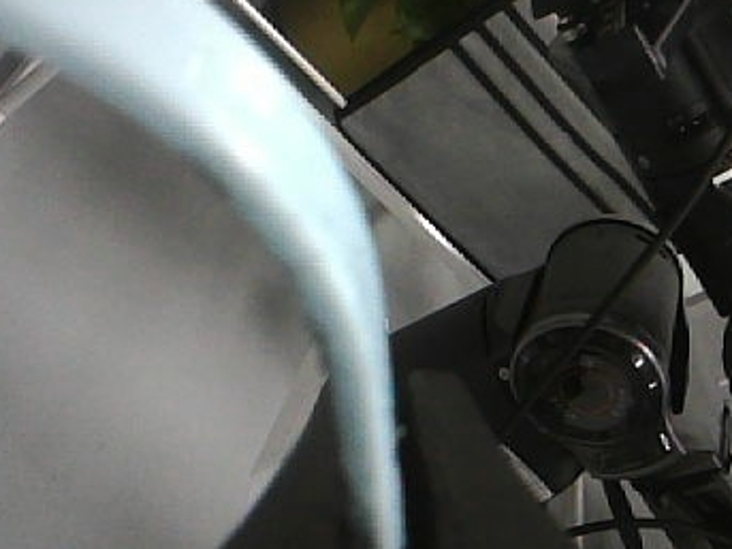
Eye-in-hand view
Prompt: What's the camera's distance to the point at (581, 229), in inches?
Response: 18.2 inches.

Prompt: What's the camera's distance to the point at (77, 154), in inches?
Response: 60.6 inches.

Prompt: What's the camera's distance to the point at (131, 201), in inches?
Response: 62.2 inches.

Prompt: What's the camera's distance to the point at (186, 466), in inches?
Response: 56.8 inches.

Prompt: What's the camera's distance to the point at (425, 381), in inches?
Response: 4.5 inches.

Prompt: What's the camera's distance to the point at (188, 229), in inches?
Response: 65.3 inches.

